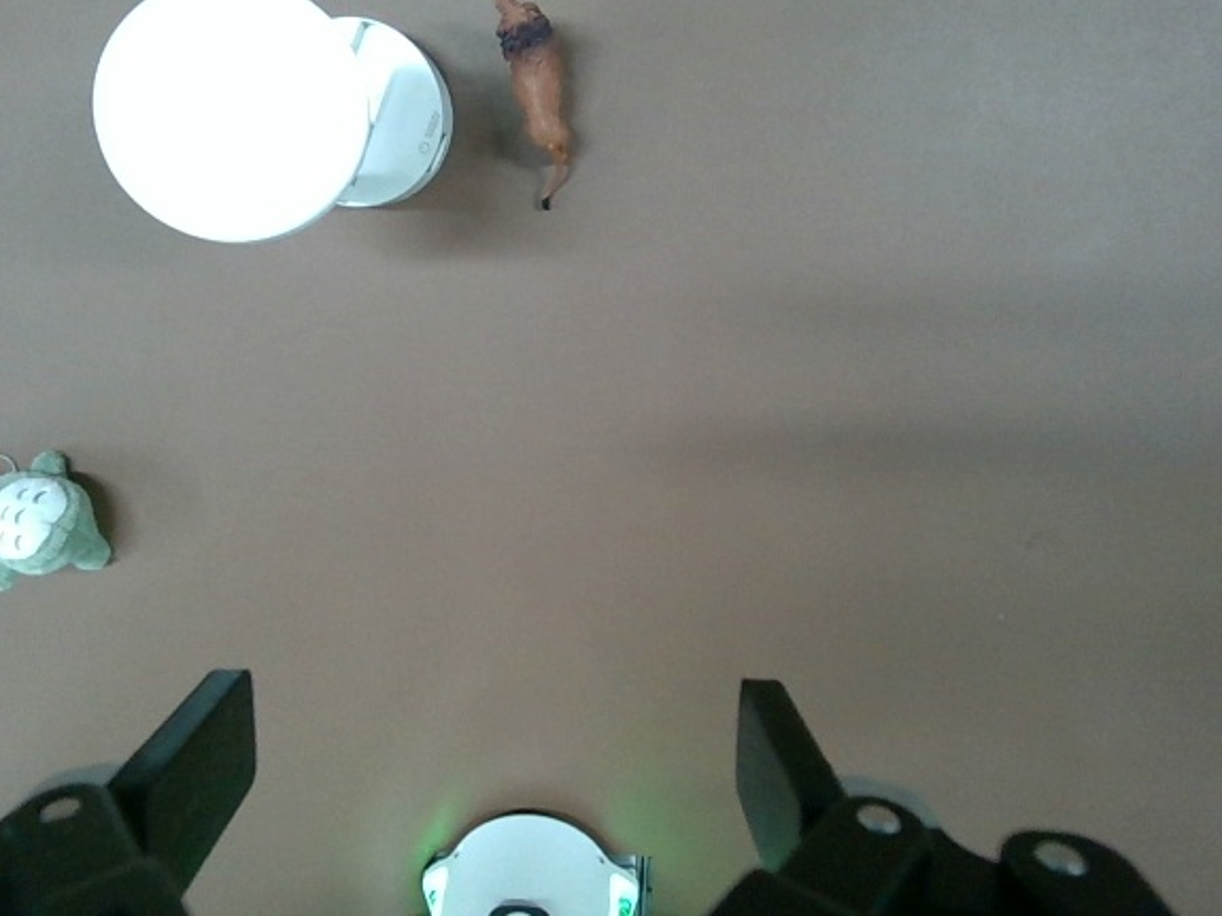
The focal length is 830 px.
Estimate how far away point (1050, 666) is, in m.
0.64
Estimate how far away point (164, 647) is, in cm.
68.9
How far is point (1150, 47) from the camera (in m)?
0.52
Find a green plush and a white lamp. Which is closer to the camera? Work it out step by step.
Green plush: at (28, 523), depth ≈ 59.5 cm
White lamp: at (251, 113), depth ≈ 35.2 cm
Depths: 35.2 < 59.5
Closer to the camera: white lamp
